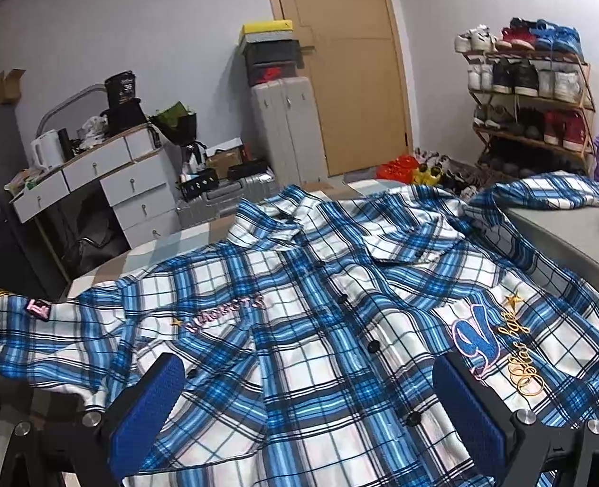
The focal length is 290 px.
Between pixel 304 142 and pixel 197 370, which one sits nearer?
pixel 197 370

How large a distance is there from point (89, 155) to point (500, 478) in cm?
155.4

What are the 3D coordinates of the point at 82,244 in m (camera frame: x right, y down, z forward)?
(-1.183, -0.024, 1.285)

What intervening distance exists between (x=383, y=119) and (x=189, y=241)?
6.187 feet

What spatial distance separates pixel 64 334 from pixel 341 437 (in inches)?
11.51

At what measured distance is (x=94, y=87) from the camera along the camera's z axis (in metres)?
1.22

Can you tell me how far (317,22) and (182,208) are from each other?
58.42 inches

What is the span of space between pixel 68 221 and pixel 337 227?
1.86 meters

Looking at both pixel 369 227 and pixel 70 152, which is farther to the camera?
pixel 70 152

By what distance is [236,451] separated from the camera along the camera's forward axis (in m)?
0.18

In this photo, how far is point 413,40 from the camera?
1640 mm

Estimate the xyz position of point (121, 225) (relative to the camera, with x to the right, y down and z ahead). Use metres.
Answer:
(-0.893, -0.110, 1.283)

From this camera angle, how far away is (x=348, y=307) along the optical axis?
0.976 ft

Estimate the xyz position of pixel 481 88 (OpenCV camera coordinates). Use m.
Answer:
(0.831, -0.750, 1.039)

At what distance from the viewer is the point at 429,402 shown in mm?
179

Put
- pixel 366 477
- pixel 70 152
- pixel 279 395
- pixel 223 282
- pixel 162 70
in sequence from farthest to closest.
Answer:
pixel 162 70 → pixel 70 152 → pixel 223 282 → pixel 279 395 → pixel 366 477

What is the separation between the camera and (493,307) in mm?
252

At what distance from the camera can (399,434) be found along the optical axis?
168 mm

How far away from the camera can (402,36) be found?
5.488 feet

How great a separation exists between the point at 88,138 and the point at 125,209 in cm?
44.2

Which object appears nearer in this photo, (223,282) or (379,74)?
(223,282)

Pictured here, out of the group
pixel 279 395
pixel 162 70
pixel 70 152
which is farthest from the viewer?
pixel 162 70

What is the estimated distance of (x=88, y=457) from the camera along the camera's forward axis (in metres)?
0.04
